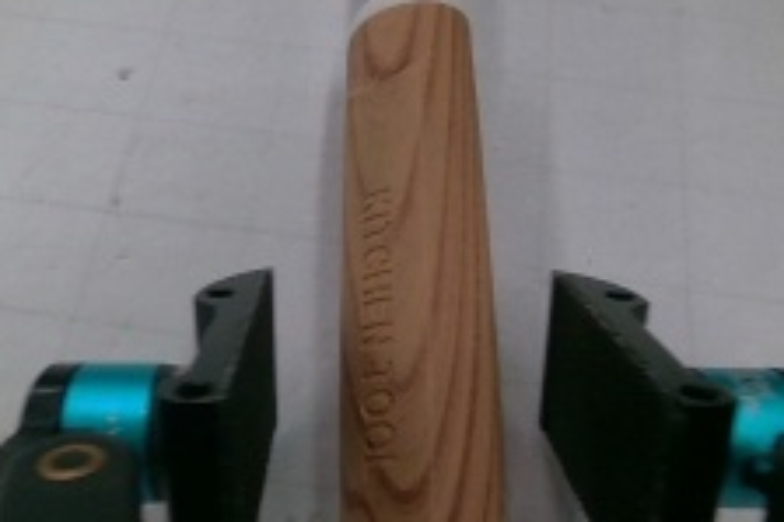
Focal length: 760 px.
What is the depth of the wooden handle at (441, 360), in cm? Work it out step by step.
Real size ~ 1.9 cm
Edges: (344, 360), (495, 360)
Apparent size = 495 - 344 = 151 px
Distance = focal length * real size / apparent size = 760 * 1.9 / 151 = 9.6 cm
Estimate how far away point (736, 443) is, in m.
0.073
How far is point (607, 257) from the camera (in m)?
0.123
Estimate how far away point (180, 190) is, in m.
0.128
